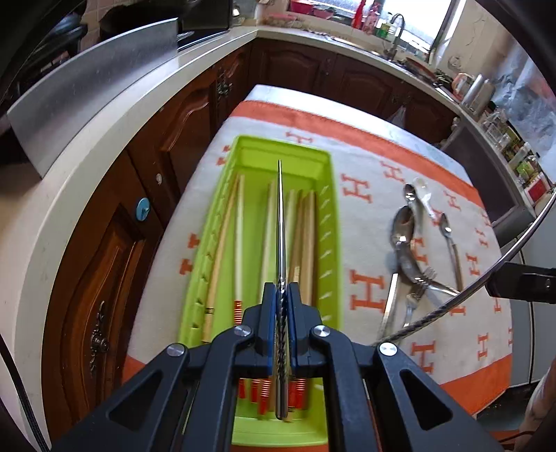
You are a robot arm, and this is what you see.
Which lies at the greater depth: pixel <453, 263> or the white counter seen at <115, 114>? Pixel <453, 263>.
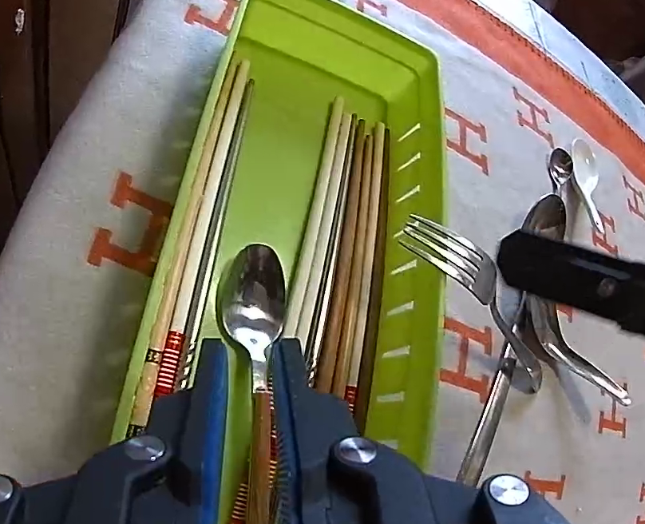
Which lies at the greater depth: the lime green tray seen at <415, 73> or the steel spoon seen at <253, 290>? The lime green tray.
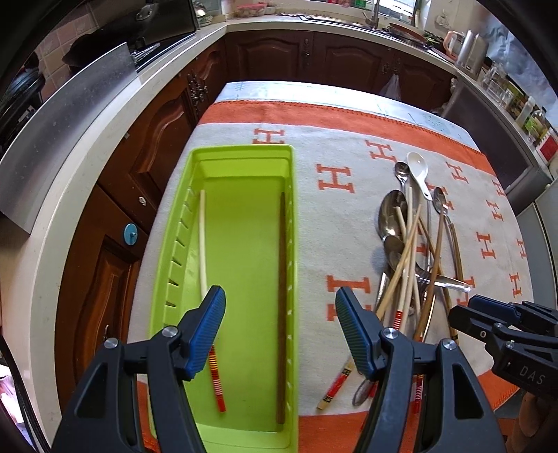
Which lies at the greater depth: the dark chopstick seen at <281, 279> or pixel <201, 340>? The dark chopstick seen at <281, 279>.
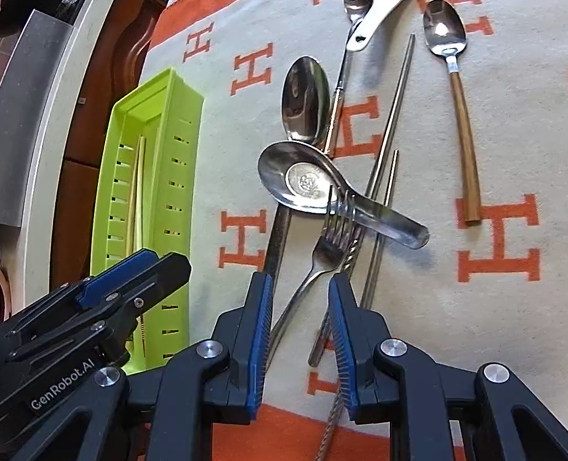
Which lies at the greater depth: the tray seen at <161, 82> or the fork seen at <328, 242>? The tray.
